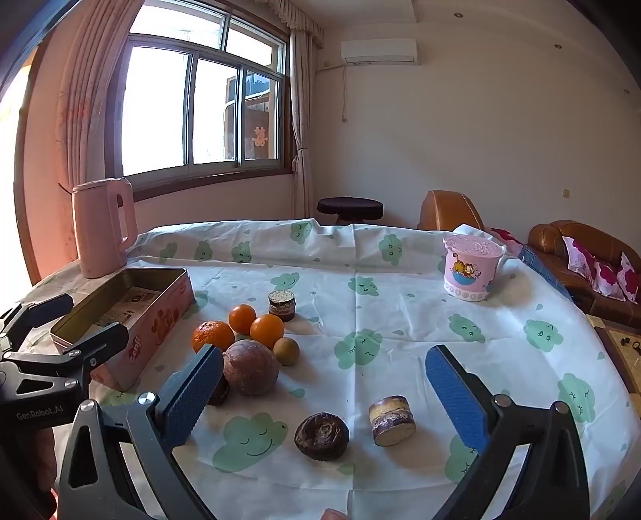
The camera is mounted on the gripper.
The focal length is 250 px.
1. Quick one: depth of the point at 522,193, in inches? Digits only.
69
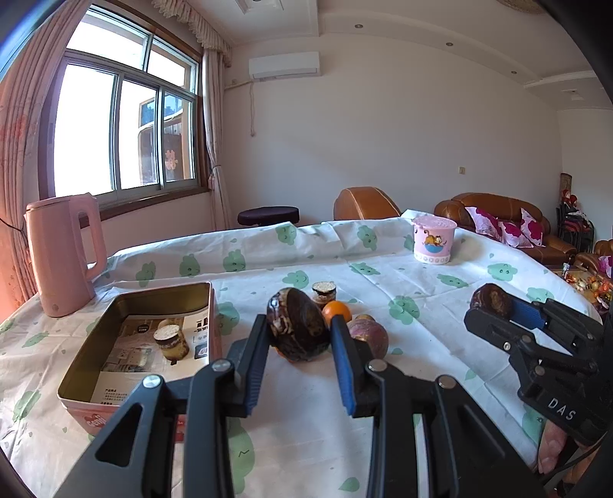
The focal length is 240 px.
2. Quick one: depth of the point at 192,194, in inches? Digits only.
76
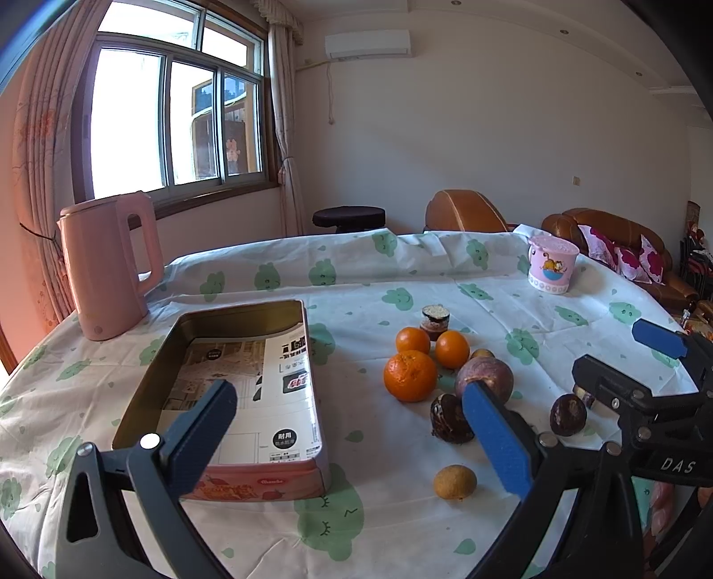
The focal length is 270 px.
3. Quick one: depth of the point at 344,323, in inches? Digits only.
13
